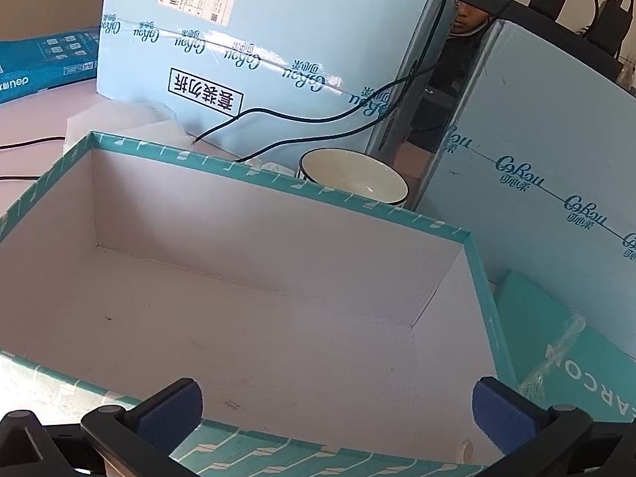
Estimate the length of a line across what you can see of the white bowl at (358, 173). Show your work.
True size ≈ 10.9 cm
Edge pixels: (301, 157), (408, 188)
Size in pixels = √((408 − 301)² + (188 − 157)²) = 111 px
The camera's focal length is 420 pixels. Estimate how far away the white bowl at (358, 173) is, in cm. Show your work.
Depth = focal length × true size ÷ size in pixels = 420 × 10.9 ÷ 111 = 41.2 cm
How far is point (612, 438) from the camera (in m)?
0.08
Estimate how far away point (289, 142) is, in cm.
43.1
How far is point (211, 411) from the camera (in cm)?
26.7
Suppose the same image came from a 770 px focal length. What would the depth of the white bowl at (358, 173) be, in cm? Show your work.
Depth = focal length × true size ÷ size in pixels = 770 × 10.9 ÷ 111 = 75.6 cm
